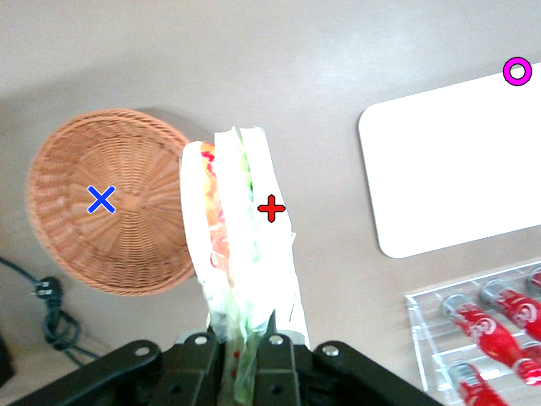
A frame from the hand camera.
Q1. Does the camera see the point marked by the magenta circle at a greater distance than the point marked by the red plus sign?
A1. Yes.

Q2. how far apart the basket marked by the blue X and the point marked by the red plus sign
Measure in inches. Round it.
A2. 19

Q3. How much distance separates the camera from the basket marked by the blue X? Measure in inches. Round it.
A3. 21

